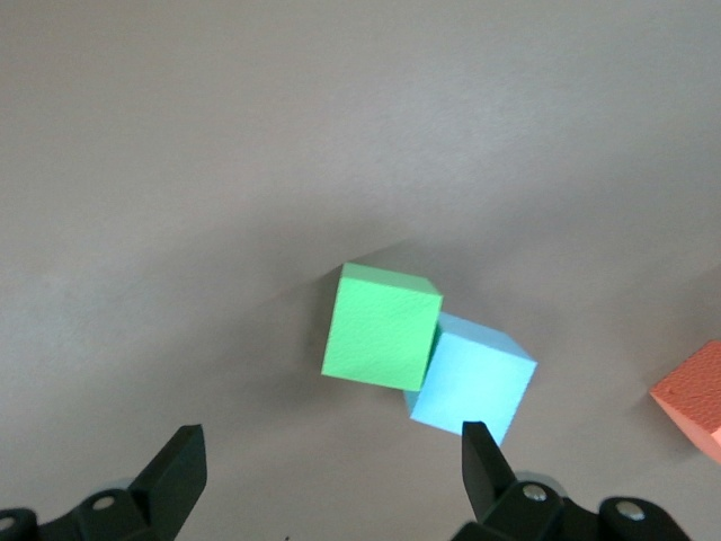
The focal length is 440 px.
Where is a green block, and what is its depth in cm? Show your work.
Location: (386, 310)
Endpoints: (333, 318), (432, 338)
Apparent size = sqrt((432 - 333)^2 + (338 - 318)^2) = 101 px
True size: about 5.9 cm
Distance from the camera = focal length * true size / apparent size = 440 * 5.9 / 101 = 25.7 cm
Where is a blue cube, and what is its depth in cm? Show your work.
Location: (479, 374)
Endpoints: (429, 363), (519, 403)
Apparent size = sqrt((519 - 429)^2 + (403 - 363)^2) = 98 px
True size: about 6.1 cm
Distance from the camera = focal length * true size / apparent size = 440 * 6.1 / 98 = 27.4 cm
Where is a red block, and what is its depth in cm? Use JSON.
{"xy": [690, 393], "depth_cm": 29.5}
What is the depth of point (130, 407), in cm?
32.3
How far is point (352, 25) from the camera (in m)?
0.281
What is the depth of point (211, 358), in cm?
31.7
